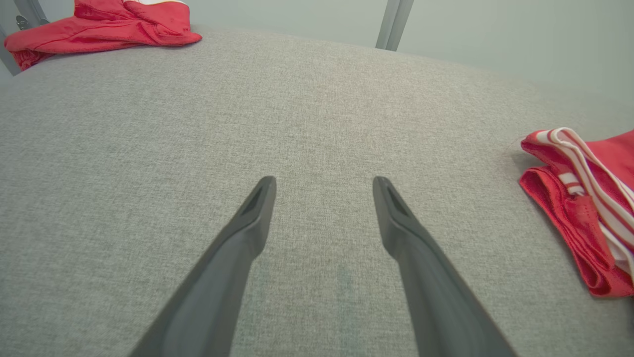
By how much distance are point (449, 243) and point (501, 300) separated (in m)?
0.044

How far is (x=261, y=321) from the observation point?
126 mm

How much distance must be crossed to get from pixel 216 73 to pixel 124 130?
0.112 meters

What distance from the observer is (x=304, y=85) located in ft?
0.865

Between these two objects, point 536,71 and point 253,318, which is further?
point 536,71

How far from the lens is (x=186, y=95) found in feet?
0.749

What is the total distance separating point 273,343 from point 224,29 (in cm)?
40.8

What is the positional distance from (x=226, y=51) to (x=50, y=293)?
28.6 centimetres

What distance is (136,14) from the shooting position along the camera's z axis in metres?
0.304

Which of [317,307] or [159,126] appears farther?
[159,126]

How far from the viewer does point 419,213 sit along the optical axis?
173 mm

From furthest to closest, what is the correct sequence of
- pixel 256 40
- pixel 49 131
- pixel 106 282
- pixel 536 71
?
pixel 536 71, pixel 256 40, pixel 49 131, pixel 106 282

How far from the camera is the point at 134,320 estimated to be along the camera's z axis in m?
0.119

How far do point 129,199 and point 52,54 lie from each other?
0.939 ft

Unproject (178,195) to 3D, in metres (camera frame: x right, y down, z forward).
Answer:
(-0.091, 0.016, 0.159)

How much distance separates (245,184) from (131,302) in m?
0.090

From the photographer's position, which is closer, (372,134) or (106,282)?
(106,282)

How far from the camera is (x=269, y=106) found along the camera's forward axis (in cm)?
22.9

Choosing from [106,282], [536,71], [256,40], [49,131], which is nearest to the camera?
[106,282]

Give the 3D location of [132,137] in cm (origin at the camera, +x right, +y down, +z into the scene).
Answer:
(-14.4, -2.6, 18.6)

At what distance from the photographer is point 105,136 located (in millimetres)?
183

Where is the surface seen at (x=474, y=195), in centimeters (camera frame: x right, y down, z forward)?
(12.4, 1.9, 18.8)

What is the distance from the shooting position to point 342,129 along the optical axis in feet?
0.720
